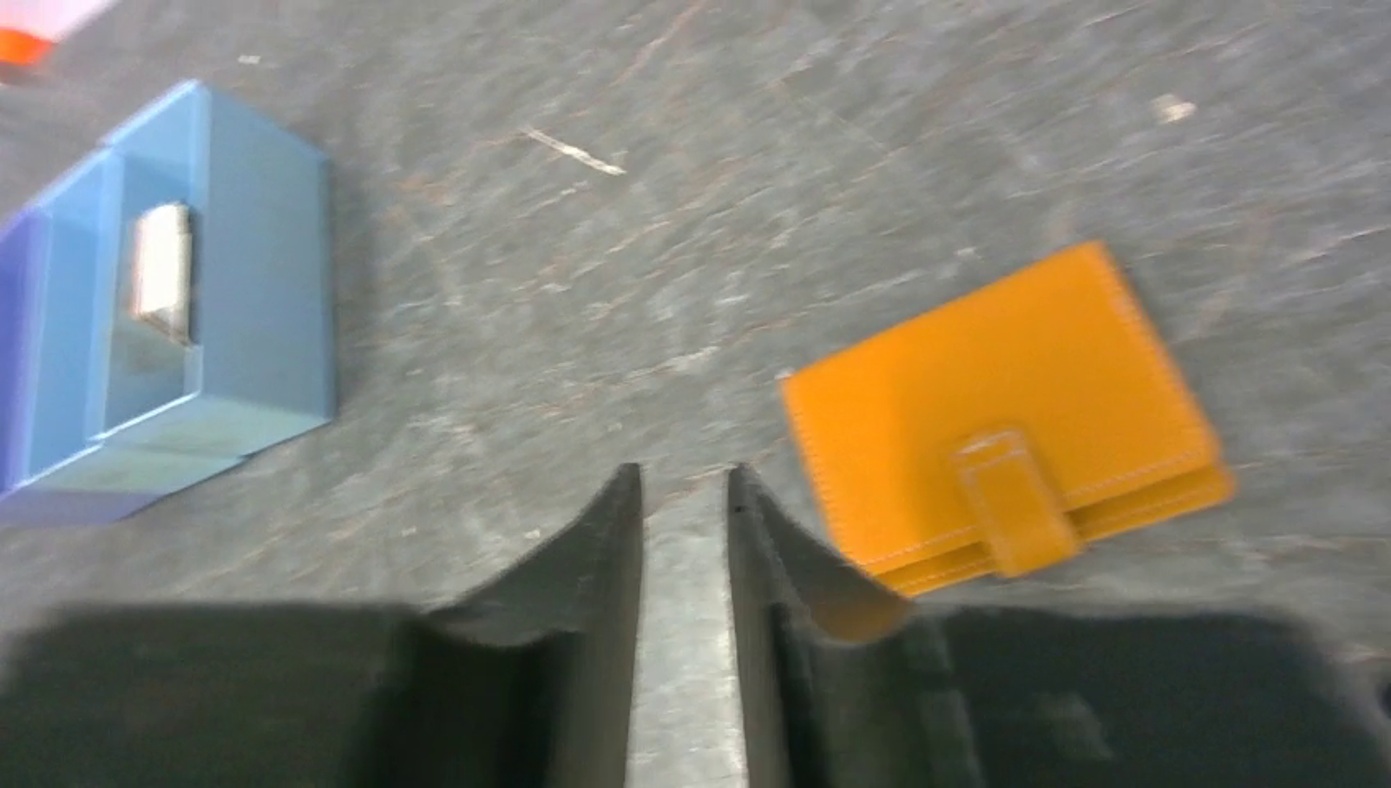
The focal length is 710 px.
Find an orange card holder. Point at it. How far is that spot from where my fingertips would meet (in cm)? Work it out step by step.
Where the fingertips would meet: at (684, 476), depth ~ 15.0 cm
Orange card holder: at (1006, 439), depth ~ 19.8 cm
Ahead = object depth - fingertip depth = 19.8 - 15.0 = 4.8 cm
Right of the fingertips ~ 9.0 cm
Down from the fingertips ~ -0.5 cm
Straight-line distance = sqrt(ahead**2 + right**2 + down**2) = sqrt(4.8**2 + 9.0**2 + (-0.5)**2) = 10.2 cm
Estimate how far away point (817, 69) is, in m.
0.271
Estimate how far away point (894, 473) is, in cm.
21.2
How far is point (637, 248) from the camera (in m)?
0.294
